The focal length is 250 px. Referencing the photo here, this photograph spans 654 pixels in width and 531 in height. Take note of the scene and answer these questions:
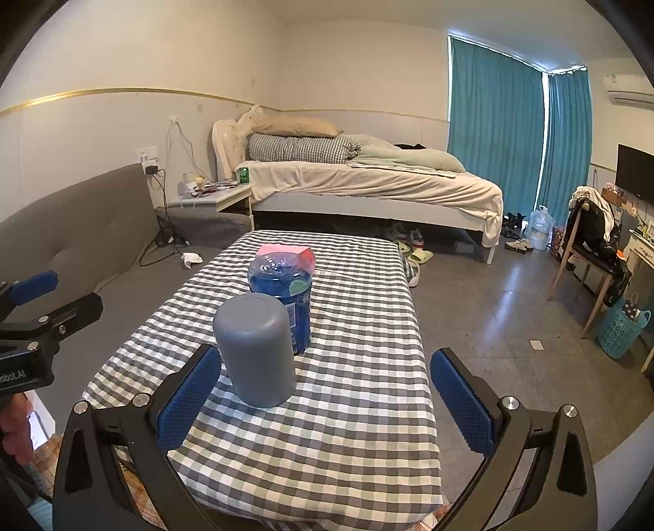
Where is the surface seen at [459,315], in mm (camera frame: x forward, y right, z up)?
(1160, 677, -208)

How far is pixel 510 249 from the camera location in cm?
197.0

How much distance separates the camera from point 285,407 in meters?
0.226

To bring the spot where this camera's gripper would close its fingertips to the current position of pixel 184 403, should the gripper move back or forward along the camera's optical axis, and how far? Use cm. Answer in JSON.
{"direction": "back", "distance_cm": 6.2}

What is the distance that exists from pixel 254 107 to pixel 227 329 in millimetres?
2541

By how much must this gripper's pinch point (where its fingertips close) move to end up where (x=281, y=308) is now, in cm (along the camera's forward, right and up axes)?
(8.5, -4.1, 0.7)

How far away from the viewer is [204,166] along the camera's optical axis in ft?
5.068

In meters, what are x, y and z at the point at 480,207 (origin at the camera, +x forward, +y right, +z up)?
(1.483, 1.069, 0.471)

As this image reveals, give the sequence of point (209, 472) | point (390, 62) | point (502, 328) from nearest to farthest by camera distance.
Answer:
point (209, 472)
point (502, 328)
point (390, 62)

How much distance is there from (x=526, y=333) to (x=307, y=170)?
1702mm

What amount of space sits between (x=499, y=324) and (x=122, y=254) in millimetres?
1847

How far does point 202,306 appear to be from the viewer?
363 millimetres

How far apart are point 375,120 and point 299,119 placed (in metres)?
1.322

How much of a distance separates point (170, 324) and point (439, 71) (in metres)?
3.569

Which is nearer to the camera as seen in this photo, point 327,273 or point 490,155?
point 327,273

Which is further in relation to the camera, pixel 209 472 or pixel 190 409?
pixel 209 472

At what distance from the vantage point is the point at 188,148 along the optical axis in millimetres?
1328

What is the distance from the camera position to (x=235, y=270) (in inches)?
18.33

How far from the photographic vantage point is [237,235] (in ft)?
3.368

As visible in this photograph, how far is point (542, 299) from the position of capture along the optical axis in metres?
1.253

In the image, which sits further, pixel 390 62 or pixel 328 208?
pixel 390 62

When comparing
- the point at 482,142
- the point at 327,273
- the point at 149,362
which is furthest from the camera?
the point at 482,142

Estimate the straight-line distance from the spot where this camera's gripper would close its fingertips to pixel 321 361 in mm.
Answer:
169

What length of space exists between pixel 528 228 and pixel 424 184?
178.7 cm

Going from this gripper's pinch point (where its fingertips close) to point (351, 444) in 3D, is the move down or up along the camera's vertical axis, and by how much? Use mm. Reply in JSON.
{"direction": "down", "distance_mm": 118}

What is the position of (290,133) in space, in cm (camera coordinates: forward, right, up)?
(175.5, -29.1, 111.4)

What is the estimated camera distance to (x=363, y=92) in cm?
245.5
